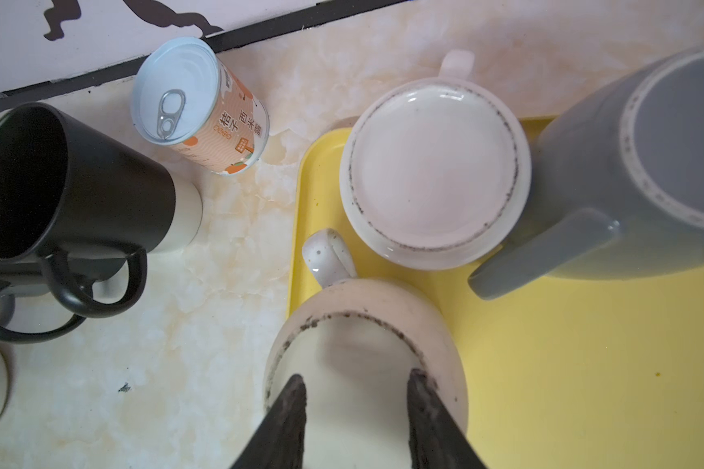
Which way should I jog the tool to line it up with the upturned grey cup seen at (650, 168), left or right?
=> right
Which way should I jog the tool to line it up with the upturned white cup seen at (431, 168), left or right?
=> right
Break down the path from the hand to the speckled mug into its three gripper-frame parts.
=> right 0.2 centimetres, up 0.7 centimetres, forward 1.1 centimetres
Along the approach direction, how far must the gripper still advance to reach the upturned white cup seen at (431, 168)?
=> 5.2 centimetres
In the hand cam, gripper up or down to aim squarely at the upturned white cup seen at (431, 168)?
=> up
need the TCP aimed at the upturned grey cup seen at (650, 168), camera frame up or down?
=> up
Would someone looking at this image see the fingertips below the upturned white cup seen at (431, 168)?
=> yes
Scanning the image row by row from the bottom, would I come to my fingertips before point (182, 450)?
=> no
